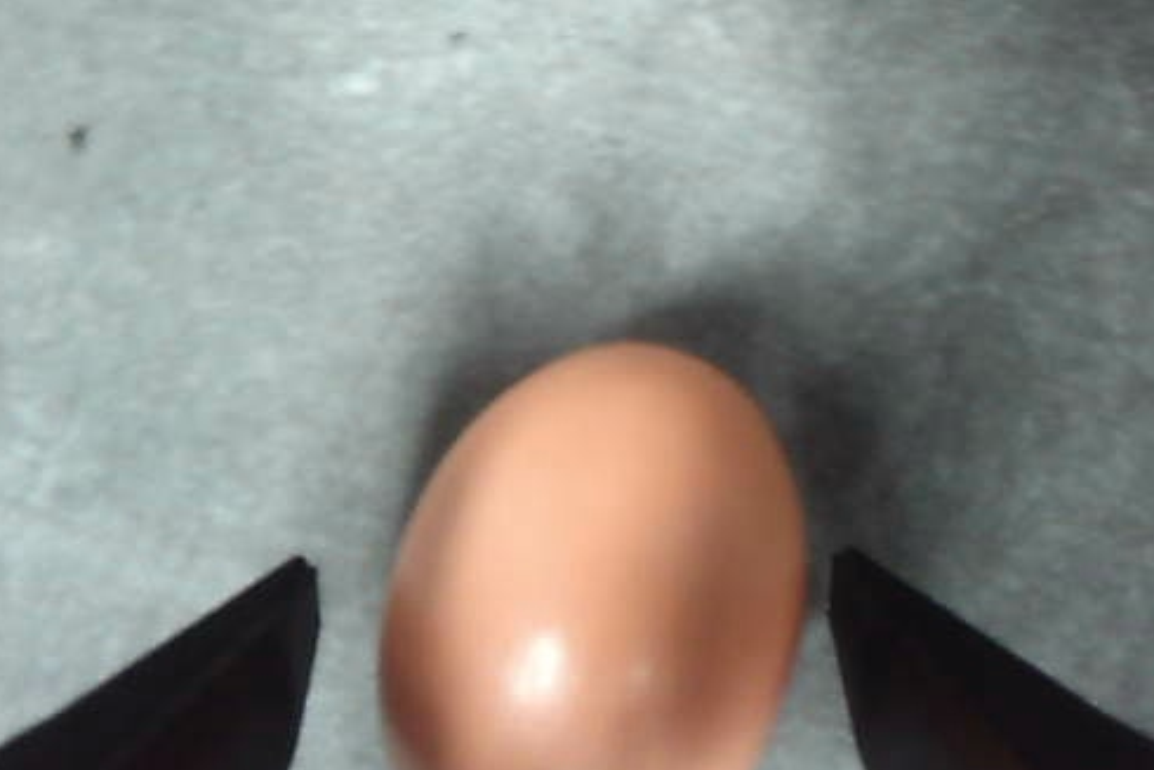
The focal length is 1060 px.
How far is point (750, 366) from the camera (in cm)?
13.4
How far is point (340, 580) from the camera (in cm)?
14.1
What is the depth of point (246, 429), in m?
0.145
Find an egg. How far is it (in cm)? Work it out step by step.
Location: (589, 636)
Edge pixels: (394, 576), (787, 674)
Size in pixels = √((787 − 394)² + (674 − 576)²) = 405 px
Real size ≈ 4.2 cm
Depth = focal length × real size ÷ size in pixels = 1060 × 4.2 ÷ 405 = 11.0 cm
